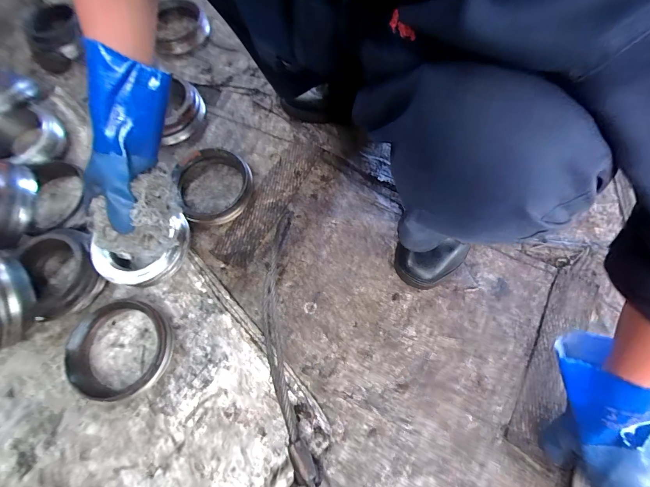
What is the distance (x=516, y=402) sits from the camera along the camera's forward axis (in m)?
0.471

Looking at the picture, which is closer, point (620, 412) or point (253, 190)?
point (620, 412)

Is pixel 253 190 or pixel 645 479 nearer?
pixel 645 479

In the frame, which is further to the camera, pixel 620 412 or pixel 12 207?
pixel 12 207

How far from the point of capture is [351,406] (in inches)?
18.83

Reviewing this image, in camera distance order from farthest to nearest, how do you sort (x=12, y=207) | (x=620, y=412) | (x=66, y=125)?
(x=66, y=125)
(x=12, y=207)
(x=620, y=412)

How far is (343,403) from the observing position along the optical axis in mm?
480

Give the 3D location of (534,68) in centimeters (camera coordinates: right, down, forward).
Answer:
(10.0, -8.3, 14.7)

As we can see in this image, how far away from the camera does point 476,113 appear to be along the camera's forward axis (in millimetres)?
166

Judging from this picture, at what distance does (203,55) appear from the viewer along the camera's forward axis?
732mm

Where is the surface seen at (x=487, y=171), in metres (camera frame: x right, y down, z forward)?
(0.090, -0.040, 0.171)

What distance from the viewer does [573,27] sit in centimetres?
13.0

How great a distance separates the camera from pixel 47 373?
512 millimetres

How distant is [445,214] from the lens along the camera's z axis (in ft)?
0.638

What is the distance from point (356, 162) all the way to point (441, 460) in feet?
1.720

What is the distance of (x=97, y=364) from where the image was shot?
20.25 inches

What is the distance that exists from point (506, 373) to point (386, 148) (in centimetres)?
45.8

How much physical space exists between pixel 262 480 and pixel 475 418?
0.327 metres

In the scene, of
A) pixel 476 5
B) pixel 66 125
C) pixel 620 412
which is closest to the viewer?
pixel 476 5

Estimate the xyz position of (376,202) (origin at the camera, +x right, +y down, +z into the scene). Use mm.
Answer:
(99, -80, 599)

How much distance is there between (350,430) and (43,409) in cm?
48.7

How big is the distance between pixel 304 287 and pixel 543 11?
1.542 feet

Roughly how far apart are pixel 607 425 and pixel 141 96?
636 mm
